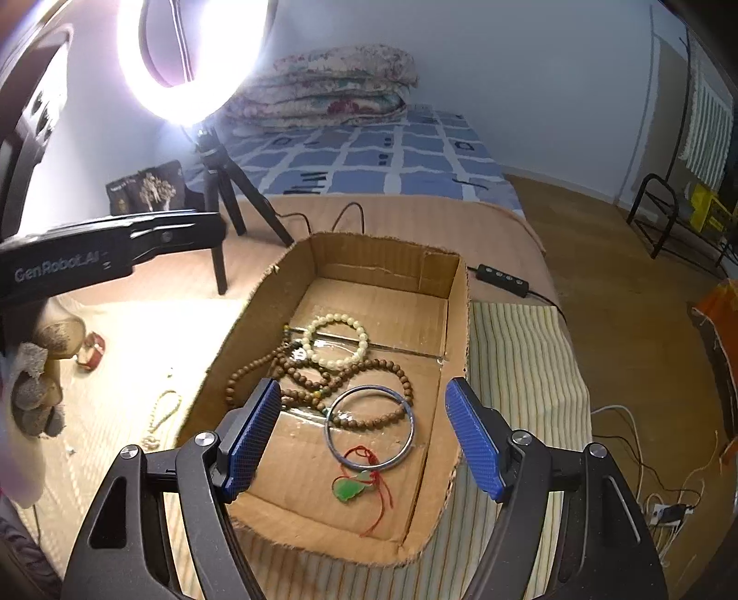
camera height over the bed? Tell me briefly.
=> It's 225 millimetres up.
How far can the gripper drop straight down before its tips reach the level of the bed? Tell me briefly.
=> I'd estimate 105 millimetres.
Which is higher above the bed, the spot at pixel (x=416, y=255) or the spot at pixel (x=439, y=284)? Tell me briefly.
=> It's the spot at pixel (x=416, y=255).
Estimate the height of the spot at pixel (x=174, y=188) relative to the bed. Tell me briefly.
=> Its height is 105 millimetres.
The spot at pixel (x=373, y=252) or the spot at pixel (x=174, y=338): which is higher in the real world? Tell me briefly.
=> It's the spot at pixel (x=373, y=252).
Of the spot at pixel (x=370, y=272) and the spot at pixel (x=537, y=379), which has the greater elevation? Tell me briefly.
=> It's the spot at pixel (x=370, y=272).
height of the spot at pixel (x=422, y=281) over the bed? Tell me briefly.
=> It's 23 millimetres up.
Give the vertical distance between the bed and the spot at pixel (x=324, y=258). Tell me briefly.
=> It's 32 millimetres up.
